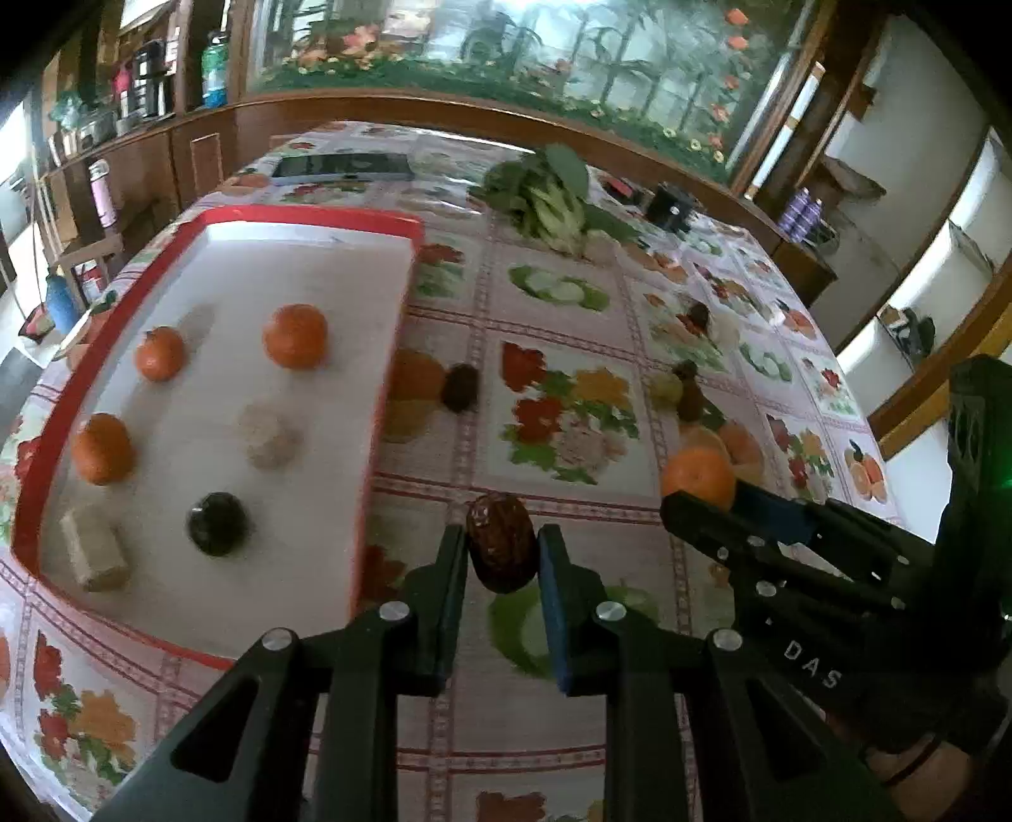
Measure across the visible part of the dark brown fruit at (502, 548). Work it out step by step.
Real size ~ 3.1 cm
Edge pixels: (488, 493), (514, 590)
Size in pixels = sqrt((514 - 488)**2 + (590 - 493)**2) = 100 px
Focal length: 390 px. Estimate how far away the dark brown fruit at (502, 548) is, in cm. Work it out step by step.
Depth = focal length * real size / size in pixels = 390 * 3.1 / 100 = 12.1 cm
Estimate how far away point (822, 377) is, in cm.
35.4
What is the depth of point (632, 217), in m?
0.449
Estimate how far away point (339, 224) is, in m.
0.250
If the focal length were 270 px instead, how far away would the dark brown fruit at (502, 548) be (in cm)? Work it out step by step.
Depth = focal length * real size / size in pixels = 270 * 3.1 / 100 = 8.4 cm
